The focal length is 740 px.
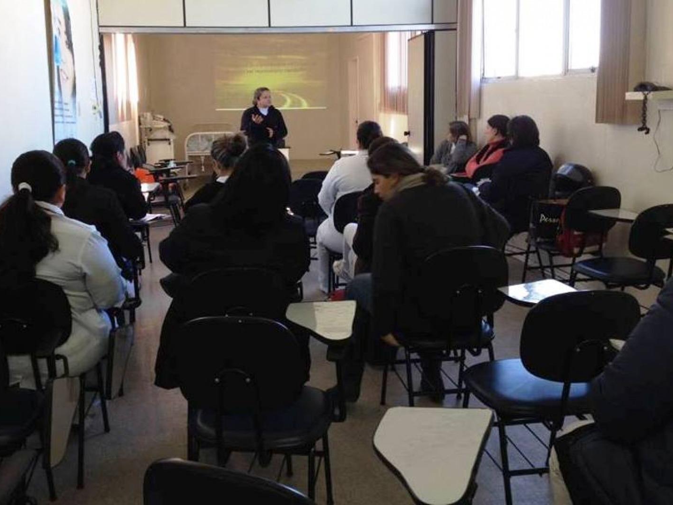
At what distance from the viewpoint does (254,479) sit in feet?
3.67

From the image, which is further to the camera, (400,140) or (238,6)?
(400,140)

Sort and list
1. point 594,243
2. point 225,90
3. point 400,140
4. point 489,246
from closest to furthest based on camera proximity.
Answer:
point 489,246 < point 594,243 < point 400,140 < point 225,90

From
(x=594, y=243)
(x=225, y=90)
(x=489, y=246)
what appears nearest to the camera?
(x=489, y=246)

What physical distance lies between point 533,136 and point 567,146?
359 millimetres

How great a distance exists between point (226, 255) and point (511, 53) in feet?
17.0

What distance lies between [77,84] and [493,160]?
3.67 meters

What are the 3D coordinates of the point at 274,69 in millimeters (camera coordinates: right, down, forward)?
(-1167, -3428, 13826)

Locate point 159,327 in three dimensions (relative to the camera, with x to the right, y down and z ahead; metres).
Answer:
(-1.15, 0.49, 4.79)

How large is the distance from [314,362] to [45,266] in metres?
1.74

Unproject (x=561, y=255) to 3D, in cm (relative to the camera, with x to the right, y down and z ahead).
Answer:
(157, 2, 517)

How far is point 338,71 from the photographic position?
1427 cm

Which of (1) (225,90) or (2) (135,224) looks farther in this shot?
(1) (225,90)

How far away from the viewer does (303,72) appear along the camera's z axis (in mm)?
14011

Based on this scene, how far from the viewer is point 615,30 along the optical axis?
15.7 feet

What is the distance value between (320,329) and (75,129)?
455 centimetres

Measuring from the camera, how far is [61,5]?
5715 mm

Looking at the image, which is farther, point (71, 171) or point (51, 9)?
point (51, 9)

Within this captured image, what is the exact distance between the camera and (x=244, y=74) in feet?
45.1

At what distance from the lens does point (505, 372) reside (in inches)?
99.9

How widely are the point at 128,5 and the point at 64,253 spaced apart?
5799 millimetres

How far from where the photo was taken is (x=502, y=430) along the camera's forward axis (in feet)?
7.71

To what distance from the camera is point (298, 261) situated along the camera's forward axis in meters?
2.78
